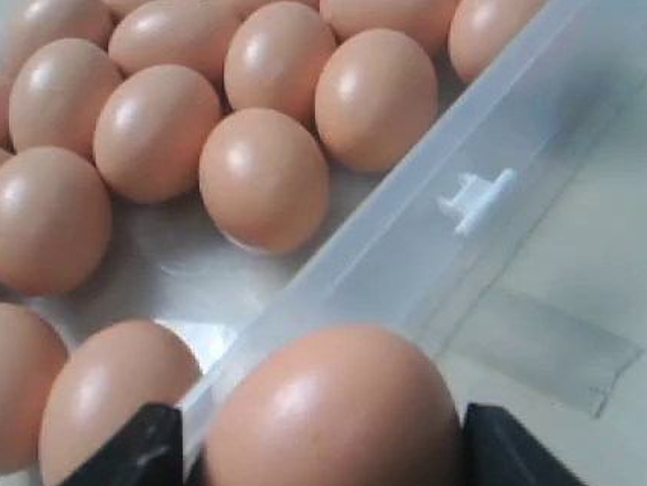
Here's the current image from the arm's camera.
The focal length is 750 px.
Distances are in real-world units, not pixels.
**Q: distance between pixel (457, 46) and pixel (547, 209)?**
Roughly 7 cm.

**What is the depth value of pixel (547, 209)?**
Roughly 26 cm.

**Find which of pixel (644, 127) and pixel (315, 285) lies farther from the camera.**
Pixel (644, 127).

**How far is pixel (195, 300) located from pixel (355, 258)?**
Roughly 10 cm.

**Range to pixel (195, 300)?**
Roughly 26 cm.

